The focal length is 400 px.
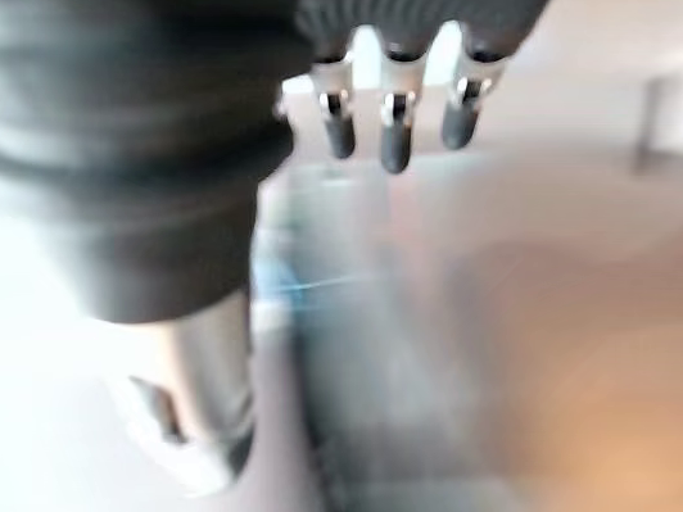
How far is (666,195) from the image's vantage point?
0.605 feet

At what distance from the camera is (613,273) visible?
0.19 metres

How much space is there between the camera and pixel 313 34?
0.06 m

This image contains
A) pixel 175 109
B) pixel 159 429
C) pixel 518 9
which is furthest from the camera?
pixel 159 429

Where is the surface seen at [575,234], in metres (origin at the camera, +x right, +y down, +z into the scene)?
(0.119, -0.011, 0.207)

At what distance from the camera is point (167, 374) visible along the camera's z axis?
89mm

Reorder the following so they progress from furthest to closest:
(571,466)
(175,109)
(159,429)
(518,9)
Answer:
(571,466)
(159,429)
(518,9)
(175,109)

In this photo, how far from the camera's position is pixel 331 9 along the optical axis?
0.06 metres

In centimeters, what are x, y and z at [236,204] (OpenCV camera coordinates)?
(-1.6, -0.8, 6.3)

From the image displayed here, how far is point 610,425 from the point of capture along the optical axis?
0.16m

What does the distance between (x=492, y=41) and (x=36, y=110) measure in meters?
0.08

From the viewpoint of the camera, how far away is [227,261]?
0.07 metres

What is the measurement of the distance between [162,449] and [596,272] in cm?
19.4

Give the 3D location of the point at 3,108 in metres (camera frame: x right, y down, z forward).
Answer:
(-0.040, -0.018, 0.048)

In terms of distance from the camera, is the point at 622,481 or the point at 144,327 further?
the point at 622,481

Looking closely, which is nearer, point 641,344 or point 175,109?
point 175,109

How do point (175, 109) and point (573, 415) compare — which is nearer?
point (175, 109)

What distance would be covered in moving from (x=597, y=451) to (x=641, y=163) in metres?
0.14

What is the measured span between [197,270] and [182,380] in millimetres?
35

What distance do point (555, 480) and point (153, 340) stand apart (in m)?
0.17

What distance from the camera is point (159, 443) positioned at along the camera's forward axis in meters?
0.13

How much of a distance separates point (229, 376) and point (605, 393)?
0.15m

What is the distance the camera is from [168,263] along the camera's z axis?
0.07m
